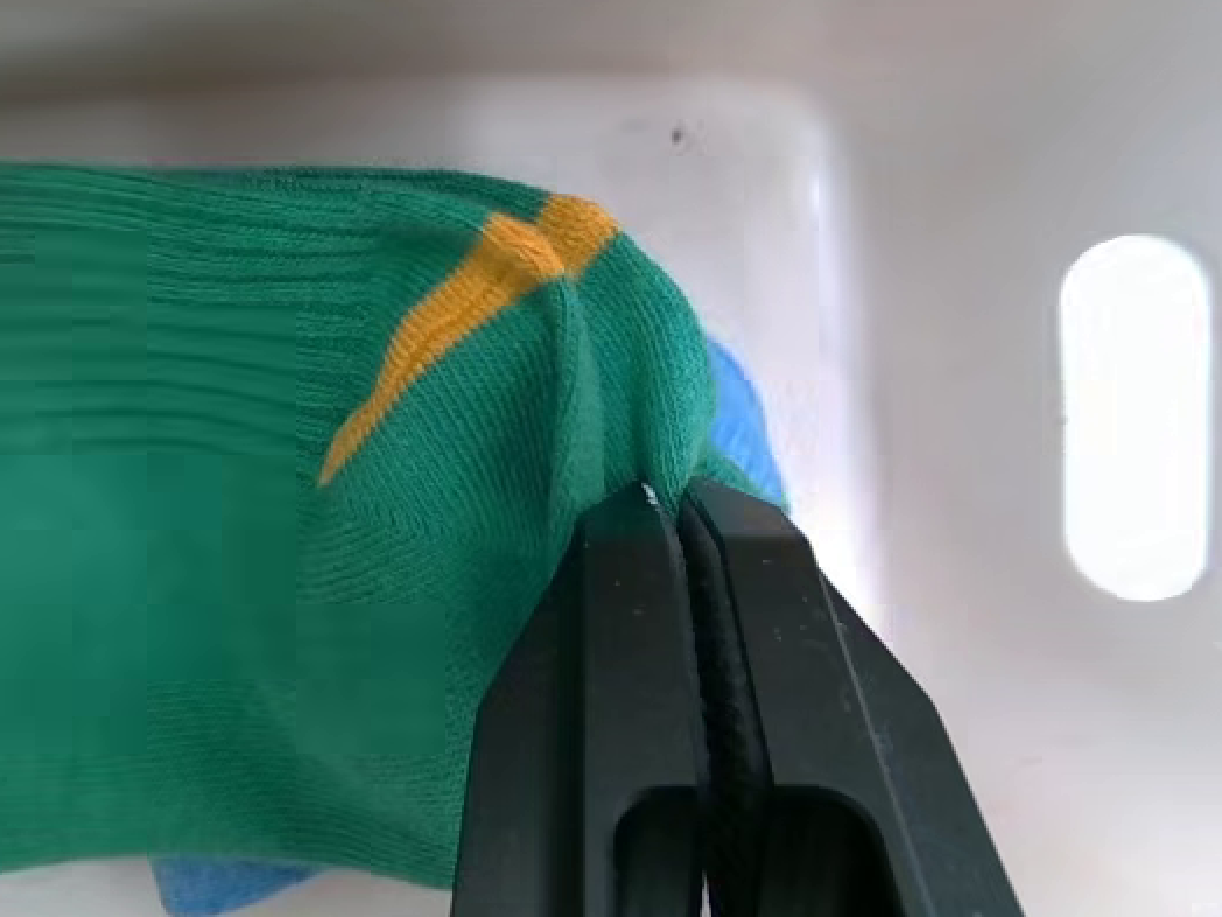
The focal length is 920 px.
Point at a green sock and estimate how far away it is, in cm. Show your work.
Position in the image: (152, 556)
Opposite edges: (294, 862), (304, 172)
Apparent span = √((304 - 294)² + (862 - 172)²) = 690 px
Real span ≈ 9.3 cm
Distance from the camera = focal length · real span / apparent span = 920 · 9.3 / 690 = 12.4 cm
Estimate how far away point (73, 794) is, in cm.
12.8
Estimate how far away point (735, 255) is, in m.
0.166
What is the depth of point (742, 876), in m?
0.061
